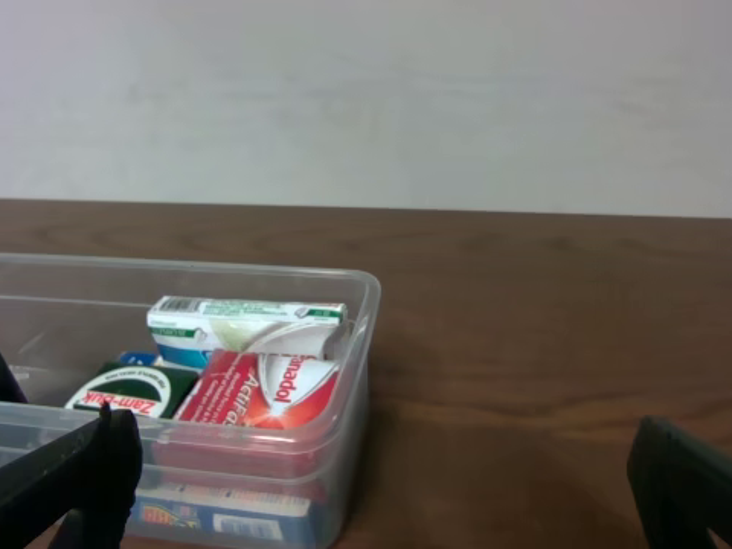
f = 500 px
How much farther from the camera is the spot at pixel column 613, row 159 than the spot at pixel column 471, row 459? Tell me briefly. Answer: Just about 25.3 cm.
between the spot at pixel column 154, row 388 and the spot at pixel column 485, row 380 which is further from camera
Answer in a sentence. Answer: The spot at pixel column 485, row 380 is farther.
Which is more close to camera, the spot at pixel column 639, row 38 or the spot at pixel column 481, row 429? Answer in a sentence. Answer: The spot at pixel column 481, row 429 is closer to the camera.
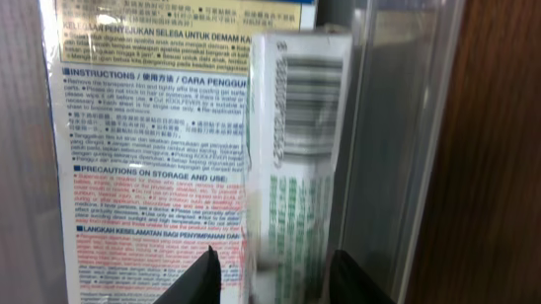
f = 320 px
How much farther from the camera is the spot at pixel column 476, row 218 than the spot at pixel column 31, row 201? Tell me briefly. Answer: Just about 3.6 cm.
between the spot at pixel column 441, row 192 and the spot at pixel column 141, row 186 which is further from camera
Answer in a sentence. Answer: The spot at pixel column 441, row 192 is farther.
Which is more close to camera, the spot at pixel column 333, row 289 or the spot at pixel column 468, row 237? Answer in a sentence. Answer: The spot at pixel column 333, row 289 is closer to the camera.
